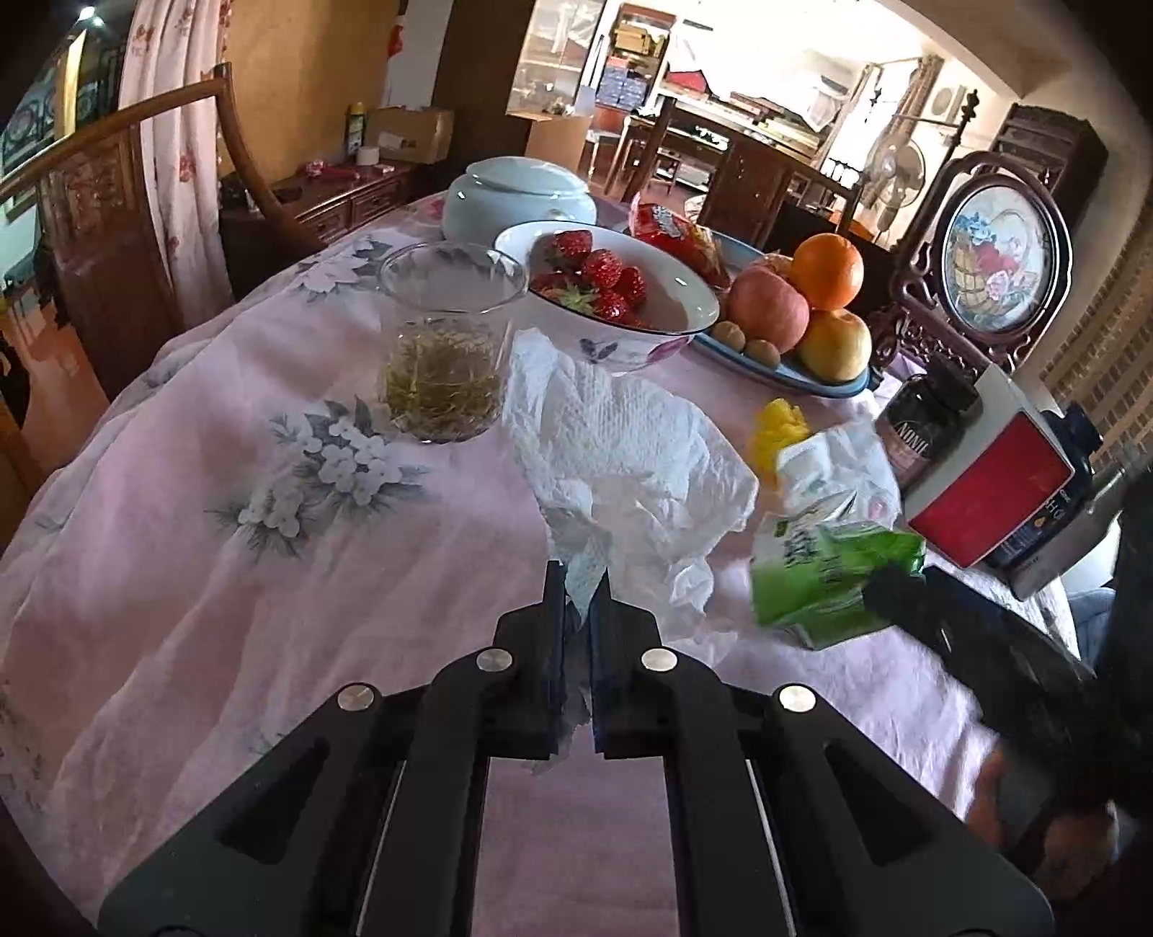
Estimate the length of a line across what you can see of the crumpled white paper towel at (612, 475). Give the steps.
True size: about 5.8 cm
Endpoints: (568, 574), (654, 383)
Apparent size = sqrt((654 - 568)^2 + (574 - 383)^2) = 209 px
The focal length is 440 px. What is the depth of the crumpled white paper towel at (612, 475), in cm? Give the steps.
Distance from the camera = focal length * true size / apparent size = 440 * 5.8 / 209 = 12.2 cm
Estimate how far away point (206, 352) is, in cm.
18.5
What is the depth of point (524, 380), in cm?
11.1
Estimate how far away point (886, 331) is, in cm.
40.5
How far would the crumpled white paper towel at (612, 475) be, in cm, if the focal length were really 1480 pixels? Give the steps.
Distance from the camera = focal length * true size / apparent size = 1480 * 5.8 / 209 = 41.1 cm
